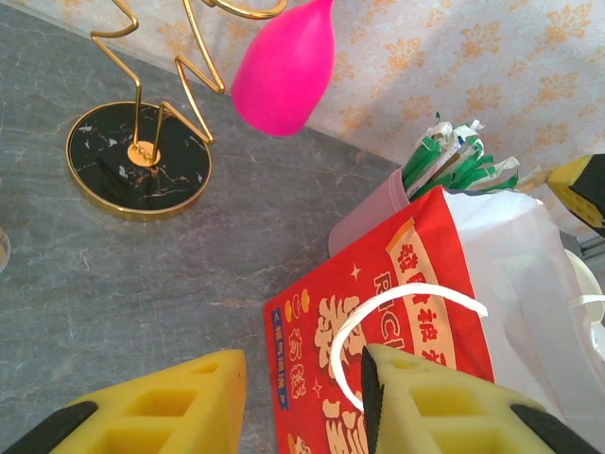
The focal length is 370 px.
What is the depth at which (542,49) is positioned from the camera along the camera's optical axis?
47.5cm

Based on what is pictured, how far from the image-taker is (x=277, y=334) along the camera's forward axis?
1.281 feet

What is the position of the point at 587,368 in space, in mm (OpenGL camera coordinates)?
(181, -88, -231)

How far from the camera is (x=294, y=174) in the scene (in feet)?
1.761

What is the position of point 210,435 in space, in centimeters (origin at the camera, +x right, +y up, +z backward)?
(-1.5, -3.6, -6.4)

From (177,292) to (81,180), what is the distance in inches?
6.02

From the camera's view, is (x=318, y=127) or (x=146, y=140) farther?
(x=318, y=127)

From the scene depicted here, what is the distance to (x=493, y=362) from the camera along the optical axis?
0.300 metres

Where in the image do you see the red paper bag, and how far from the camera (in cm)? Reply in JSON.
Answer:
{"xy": [307, 374], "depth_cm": 31.9}

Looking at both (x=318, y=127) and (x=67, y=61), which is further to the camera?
(x=318, y=127)

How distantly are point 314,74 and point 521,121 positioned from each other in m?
0.426

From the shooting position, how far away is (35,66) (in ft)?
1.442

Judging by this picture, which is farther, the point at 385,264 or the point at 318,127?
the point at 318,127

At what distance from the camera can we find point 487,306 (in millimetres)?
306

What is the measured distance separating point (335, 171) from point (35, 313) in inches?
16.33

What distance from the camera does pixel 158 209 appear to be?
0.405 meters

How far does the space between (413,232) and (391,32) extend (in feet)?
1.183

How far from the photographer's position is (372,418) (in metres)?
0.080
